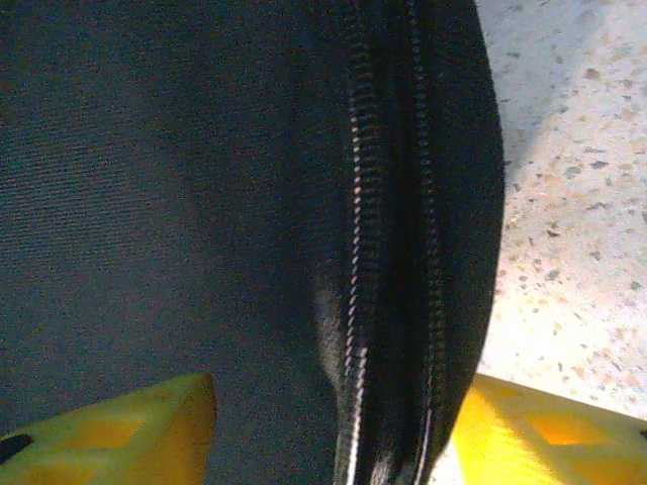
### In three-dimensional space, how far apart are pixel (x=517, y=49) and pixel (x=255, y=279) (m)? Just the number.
0.112

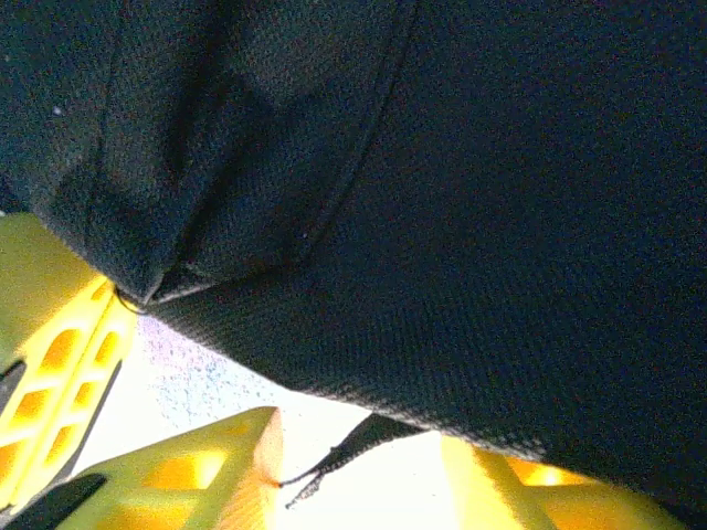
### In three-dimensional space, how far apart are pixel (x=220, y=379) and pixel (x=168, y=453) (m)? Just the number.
0.195

